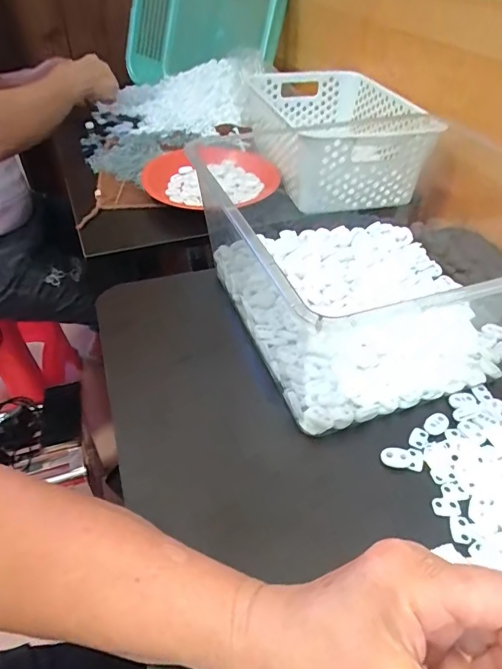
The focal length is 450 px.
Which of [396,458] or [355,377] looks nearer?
[396,458]

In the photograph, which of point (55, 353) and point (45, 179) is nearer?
point (45, 179)

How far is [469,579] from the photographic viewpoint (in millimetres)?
186

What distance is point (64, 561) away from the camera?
0.25m

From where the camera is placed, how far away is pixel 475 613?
0.591 ft

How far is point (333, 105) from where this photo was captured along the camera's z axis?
847mm

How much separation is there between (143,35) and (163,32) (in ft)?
0.27

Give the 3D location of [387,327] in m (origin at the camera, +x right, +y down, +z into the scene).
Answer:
(0.126, -0.007, 0.418)

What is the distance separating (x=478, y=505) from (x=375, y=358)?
0.14 meters

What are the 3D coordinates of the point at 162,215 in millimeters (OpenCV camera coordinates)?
(-127, -171, 648)

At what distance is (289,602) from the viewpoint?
0.21m

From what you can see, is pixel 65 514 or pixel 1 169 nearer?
pixel 65 514

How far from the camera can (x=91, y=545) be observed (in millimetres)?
248

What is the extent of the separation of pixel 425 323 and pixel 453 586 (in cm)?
27.8

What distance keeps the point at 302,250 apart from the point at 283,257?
0.098 feet

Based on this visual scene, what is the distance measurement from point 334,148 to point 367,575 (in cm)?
50.4

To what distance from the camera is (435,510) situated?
1.050 ft

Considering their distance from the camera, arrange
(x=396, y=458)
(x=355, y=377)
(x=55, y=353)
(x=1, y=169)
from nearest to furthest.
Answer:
(x=396, y=458) < (x=355, y=377) < (x=1, y=169) < (x=55, y=353)

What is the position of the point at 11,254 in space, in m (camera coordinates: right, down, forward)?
(-0.444, -0.149, 0.841)

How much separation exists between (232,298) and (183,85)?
823mm

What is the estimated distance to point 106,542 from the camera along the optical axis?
0.25 metres

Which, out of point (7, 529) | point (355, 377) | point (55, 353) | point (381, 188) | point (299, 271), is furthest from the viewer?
point (55, 353)

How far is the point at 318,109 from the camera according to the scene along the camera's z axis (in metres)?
0.84
